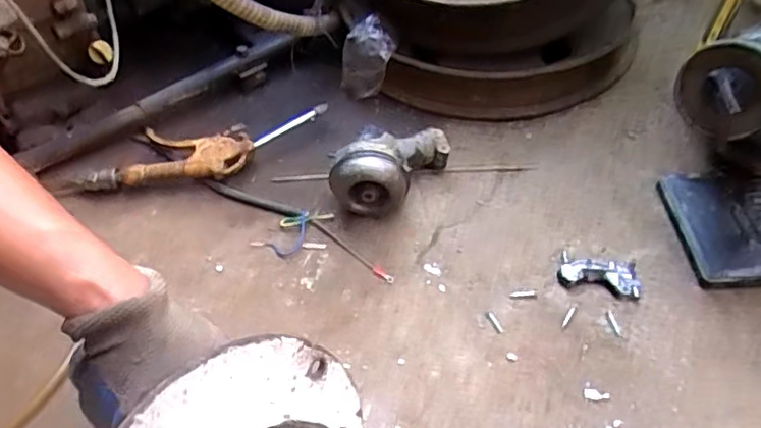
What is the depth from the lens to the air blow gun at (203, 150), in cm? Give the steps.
Edge pixels: (47, 185), (327, 105)
Real size across the view ≈ 32.0 cm
Size in pixels = sqrt((327 - 47)^2 + (185 - 105)^2) = 291 px
Focal length ≈ 610 px
Distance from the camera = focal length * real size / size in pixels = 610 * 32.0 / 291 = 67.1 cm
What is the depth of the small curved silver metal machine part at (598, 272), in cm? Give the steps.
Edge pixels: (557, 269), (641, 284)
Real size across the view ≈ 7.4 cm
Size in pixels = sqrt((641 - 557)^2 + (284 - 269)^2) = 85 px
Distance from the camera = focal length * real size / size in pixels = 610 * 7.4 / 85 = 53.1 cm
